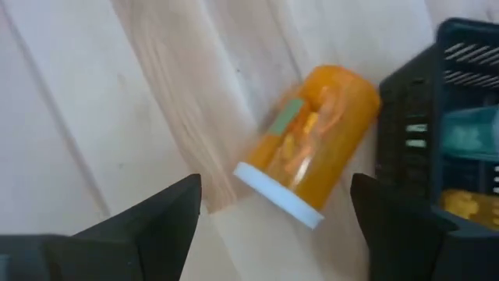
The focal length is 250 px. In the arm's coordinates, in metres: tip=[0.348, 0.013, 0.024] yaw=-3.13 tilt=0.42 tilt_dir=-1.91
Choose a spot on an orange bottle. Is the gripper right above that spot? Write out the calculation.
Orange bottle: pixel (291, 168)
Spot straight below the gripper: (275, 184)
Error right in the image ≈ 0.007 m
Error up in the image ≈ 0.007 m
Image right, in the arm's axes = (cos(yaw), sin(yaw)) = (cos(-3.13), sin(-3.13)) = (-1.000, -0.012)
Image up, in the arm's axes = (-sin(yaw), cos(yaw)) = (0.012, -1.000)
Move = error right · image right + error up · image up = 0.007 · (-1.000, -0.012) + 0.007 · (0.012, -1.000) = (-0.007, -0.007) m
Target = tip + move = (0.348, 0.013) + (-0.007, -0.007) = (0.341, 0.006) m
Length of the move = √((-0.007)² + (-0.007)²) = 0.010 m
Lined up (within 0.02 m)? 0.010 < 0.02, so yes
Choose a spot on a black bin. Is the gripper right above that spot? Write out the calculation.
Black bin: pixel (439, 71)
Spot straight below the gripper: (275, 184)
Error right in the image ≈ 0.059 m
Error up in the image ≈ 0.046 m
Image right, in the arm's axes = (cos(yaw), sin(yaw)) = (cos(-3.13), sin(-3.13)) = (-1.000, -0.012)
Image up, in the arm's axes = (-sin(yaw), cos(yaw)) = (0.012, -1.000)
Move = error right · image right + error up · image up = 0.059 · (-1.000, -0.012) + 0.046 · (0.012, -1.000) = (-0.058, -0.047) m
Target = tip + move = (0.348, 0.013) + (-0.058, -0.047) = (0.290, -0.034) m
Length of the move = √((-0.058)² + (-0.047)²) = 0.075 m
Lined up (within 0.02 m)? 0.075 ≥ 0.02, so no
